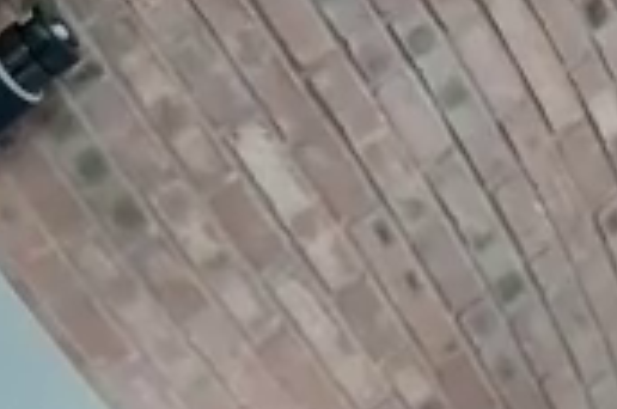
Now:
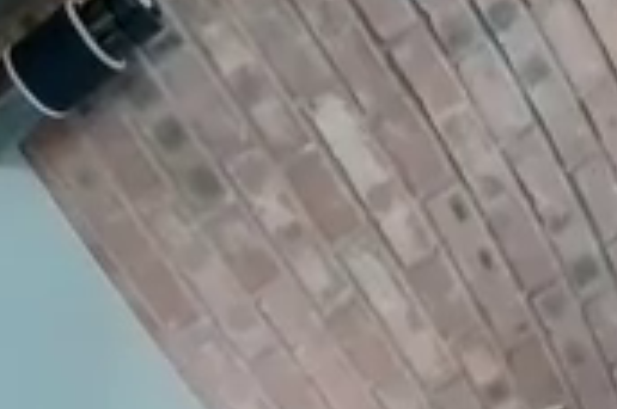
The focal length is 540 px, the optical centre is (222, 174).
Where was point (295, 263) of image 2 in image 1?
[222, 293]
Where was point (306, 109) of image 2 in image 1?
[228, 138]
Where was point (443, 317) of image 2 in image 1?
[372, 340]
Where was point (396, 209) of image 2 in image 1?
[320, 235]
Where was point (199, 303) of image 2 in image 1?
[127, 337]
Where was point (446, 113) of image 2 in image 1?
[367, 138]
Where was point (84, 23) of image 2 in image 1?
out of view
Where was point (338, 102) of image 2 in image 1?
[260, 130]
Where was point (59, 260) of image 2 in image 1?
out of view
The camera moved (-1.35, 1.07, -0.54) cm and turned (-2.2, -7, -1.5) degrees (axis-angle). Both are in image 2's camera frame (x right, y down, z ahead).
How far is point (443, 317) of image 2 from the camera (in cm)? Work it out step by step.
In image 1: (372, 340)
Lens distortion: too large to triangulate
Depth by eye ~ 63.4 cm
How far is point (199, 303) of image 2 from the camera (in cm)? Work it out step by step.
In image 1: (127, 337)
Lens distortion: small
Corrected for the turn = (127, 337) rotated by (2.2, 7, 1.5) degrees = (191, 311)
Shift in x = 191 - 199 = -8 px, too small to triangulate
Depth by eye ~ 66.1 cm
